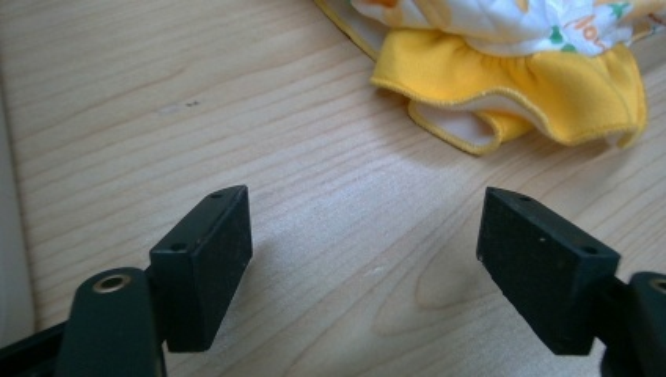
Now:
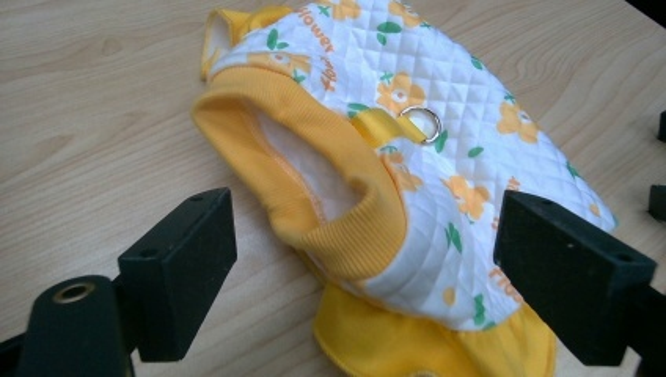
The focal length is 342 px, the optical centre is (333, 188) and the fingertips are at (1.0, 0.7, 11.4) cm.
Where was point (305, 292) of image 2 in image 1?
[362, 68]
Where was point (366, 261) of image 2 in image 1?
out of view
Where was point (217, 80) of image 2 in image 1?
out of view
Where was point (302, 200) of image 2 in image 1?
out of view
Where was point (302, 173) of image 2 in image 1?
out of view
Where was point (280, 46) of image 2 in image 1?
out of view
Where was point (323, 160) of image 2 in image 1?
out of view
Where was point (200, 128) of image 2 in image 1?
out of view
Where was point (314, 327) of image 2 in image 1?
[372, 77]
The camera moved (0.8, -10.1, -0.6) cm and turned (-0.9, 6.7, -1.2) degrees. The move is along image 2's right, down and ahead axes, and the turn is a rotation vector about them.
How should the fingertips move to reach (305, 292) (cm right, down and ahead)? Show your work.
Same point in image 1: (362, 68)
Lens distortion: small
Corrected for the turn = (362, 68) rotated by (0.9, -6.7, 1.2) degrees = (325, 63)
Disparity in y = 63 − 292 = -229 px
Pixels from centre = 63 − 188 = -125 px
Depth = (focal length × move down − pixels from centre × move ahead) ÷ disparity = (342 × (-10.1) − (-125) × (-0.6)) ÷ (-229) = (-3454.2 − 75) ÷ (-229) = -3529.2 ÷ (-229) = 15.4 cm
Right of the camera = (x − centre x) × depth ÷ focal length = (305 − 333) × 15.4 ÷ 342 = -1.3 cm
Down from the camera = (y − centre y) × depth ÷ focal length = (292 − 188) × 15.4 ÷ 342 = 4.7 cm
Offset = (right, down, depth) − fingertips = (-1.3, 4.7, 15.4) − (1.0, 0.7, 11.4) = (-2.3, 4.0, 4.0) cm
Is that point where the fingertips would close? no
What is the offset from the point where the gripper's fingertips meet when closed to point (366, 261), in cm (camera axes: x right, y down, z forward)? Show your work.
Same point in image 1: out of view, so can't triangulate
Depth by eye ≈ 11.5 cm
Right of the camera = (x − centre x) × depth ÷ focal length = (366 − 333) × 11.5 ÷ 342 = 1.1 cm
Down from the camera = (y − centre y) × depth ÷ focal length = (261 − 188) × 11.5 ÷ 342 = 2.5 cm
Offset = (right, down, depth) − fingertips = (1.1, 2.5, 11.5) − (1.0, 0.7, 11.4) = (0.1, 1.8, 0.1) cm
Is that point where the fingertips would close? maybe
